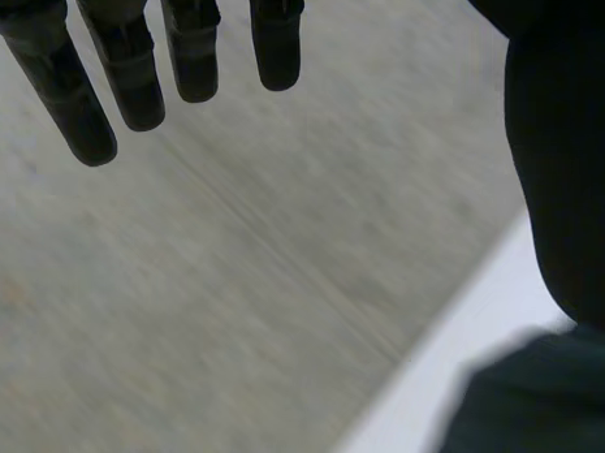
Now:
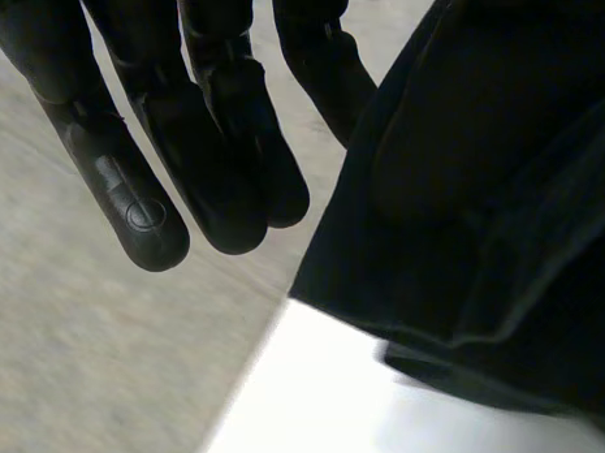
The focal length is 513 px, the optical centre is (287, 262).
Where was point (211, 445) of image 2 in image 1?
out of view
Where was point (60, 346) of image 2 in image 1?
[203, 368]
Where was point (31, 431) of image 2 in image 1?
[165, 438]
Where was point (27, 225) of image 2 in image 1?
[197, 257]
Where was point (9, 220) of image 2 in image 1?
[183, 250]
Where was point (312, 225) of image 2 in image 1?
[439, 299]
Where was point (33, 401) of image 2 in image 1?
[172, 411]
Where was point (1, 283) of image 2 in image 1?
[167, 302]
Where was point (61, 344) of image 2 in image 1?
[204, 365]
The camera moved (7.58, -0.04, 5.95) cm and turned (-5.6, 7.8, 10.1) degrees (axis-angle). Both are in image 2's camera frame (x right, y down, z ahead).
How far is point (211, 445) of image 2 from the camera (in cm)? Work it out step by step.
Match in image 1: out of view, so can't triangulate
Depth by eye ~ 55.8 cm
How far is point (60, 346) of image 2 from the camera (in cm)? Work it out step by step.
Match in image 1: (203, 368)
Lens distortion: small
Without the rotation = (203, 368) rotated by (5.6, -7.8, -10.1) degrees = (148, 338)
Parallax in x = 148 - 60 = 88 px
Pixels from centre = 148 - 287 = -139 px
Depth = (focal length * move right - pixels from centre * move ahead) / parallax = (513 * 7.58 - (-139) * 5.95) / 88 = (3888.54 - (-827.05)) / 88 = 4715.59 / 88 = 53.6 cm
